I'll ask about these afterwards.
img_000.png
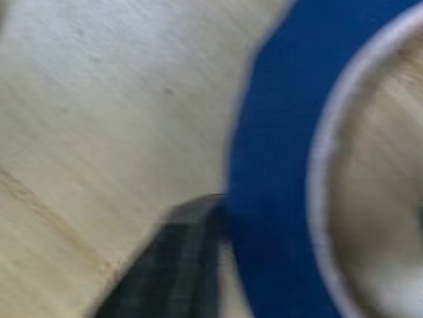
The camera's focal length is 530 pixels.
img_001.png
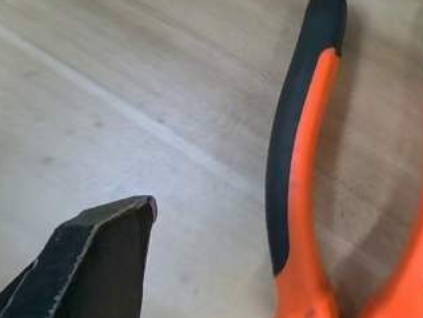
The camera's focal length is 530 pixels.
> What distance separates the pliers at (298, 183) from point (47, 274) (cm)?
8.9
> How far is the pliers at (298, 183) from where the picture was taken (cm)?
14.7
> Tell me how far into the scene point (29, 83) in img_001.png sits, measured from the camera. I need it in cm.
18.1
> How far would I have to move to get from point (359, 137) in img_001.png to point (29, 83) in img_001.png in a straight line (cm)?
10.8
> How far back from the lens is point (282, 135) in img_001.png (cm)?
15.0
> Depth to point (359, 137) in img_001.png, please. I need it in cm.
15.3
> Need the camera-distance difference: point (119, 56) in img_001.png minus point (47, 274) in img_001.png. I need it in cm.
10.4
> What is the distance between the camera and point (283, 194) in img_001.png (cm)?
14.8
